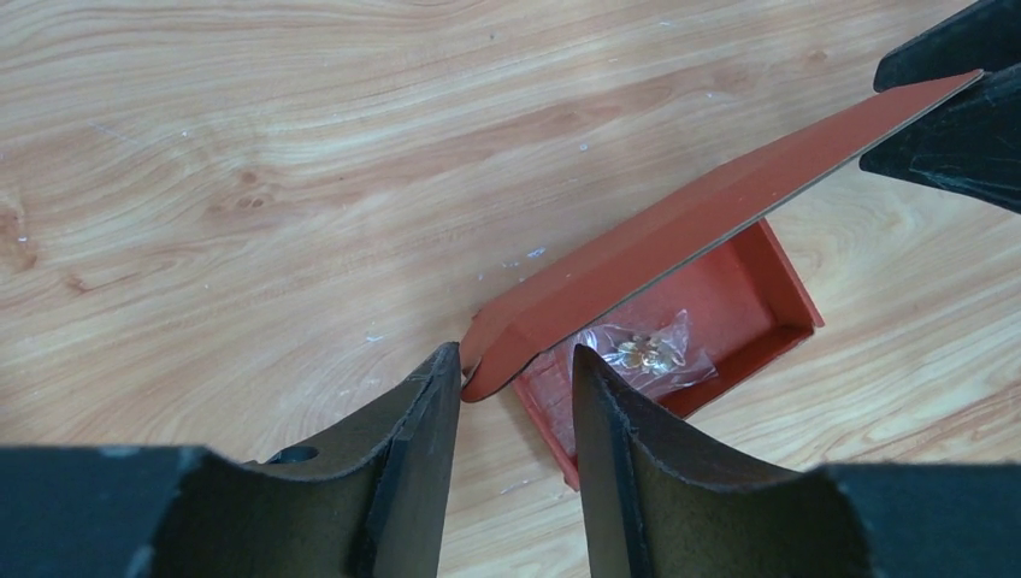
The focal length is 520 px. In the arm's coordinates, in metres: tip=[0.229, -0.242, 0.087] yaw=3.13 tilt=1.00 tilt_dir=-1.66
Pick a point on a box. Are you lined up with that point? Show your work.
Box: at (692, 252)
Going straight down, the gripper lands at: (514, 354)
Error right in the picture ≈ 0.036 m
Error up in the picture ≈ 0.024 m
Picture right, in the arm's axes = (cos(yaw), sin(yaw)) = (cos(3.13), sin(3.13)) = (-1.000, 0.012)
Picture up, in the arm's axes = (-sin(yaw), cos(yaw)) = (-0.012, -1.000)
Move = error right × picture right + error up × picture up = 0.036 × (-1.000, 0.012) + 0.024 × (-0.012, -1.000) = (-0.036, -0.024) m
Target = tip + move = (0.229, -0.242) + (-0.036, -0.024) = (0.193, -0.266) m
Distance to move = √((-0.036)² + (-0.024)²) = 0.043 m
Lined up (within 0.02 m)? 0.043 ≥ 0.02, so no
